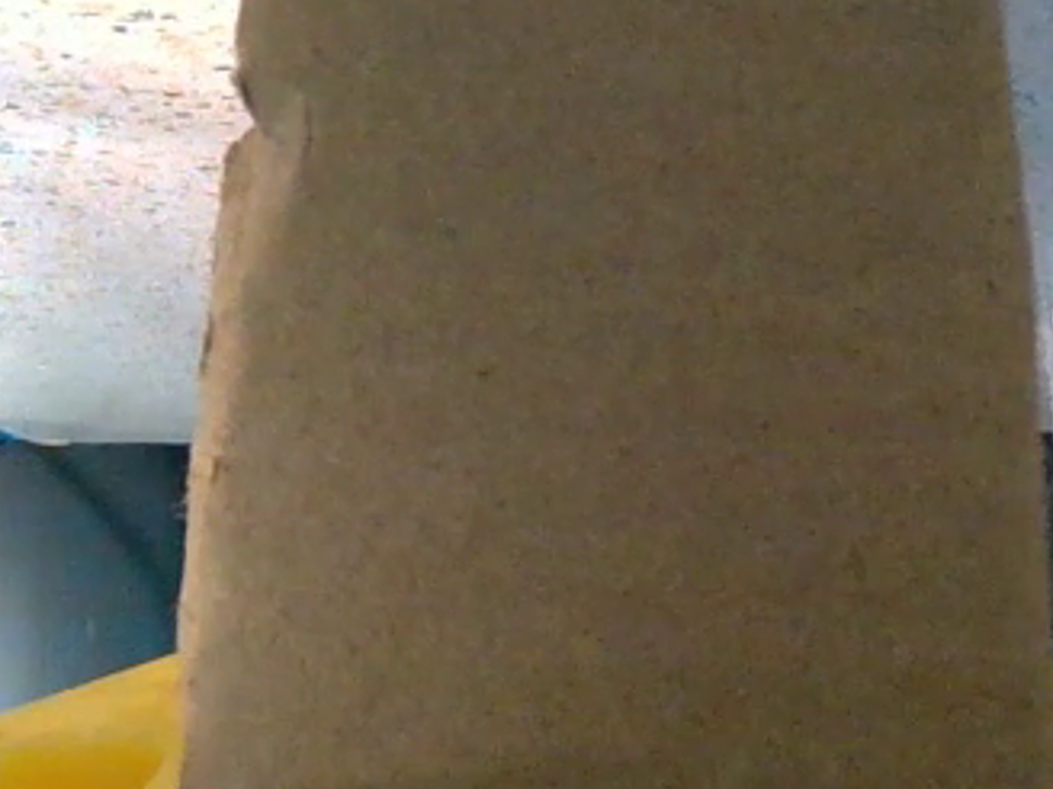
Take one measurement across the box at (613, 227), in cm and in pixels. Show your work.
True size ≈ 3.8 cm
Endpoints: (219, 227), (1025, 227)
Size in the image = 1025 - 219 = 806 px
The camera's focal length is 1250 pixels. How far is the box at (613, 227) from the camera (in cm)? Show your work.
Depth = focal length · true size / size in the image = 1250 · 3.8 / 806 = 5.9 cm
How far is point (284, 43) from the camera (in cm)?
6.0
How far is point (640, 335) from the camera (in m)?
0.057
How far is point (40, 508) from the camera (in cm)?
77.1
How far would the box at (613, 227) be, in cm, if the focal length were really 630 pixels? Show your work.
Depth = focal length · true size / size in the image = 630 · 3.8 / 806 = 3.0 cm
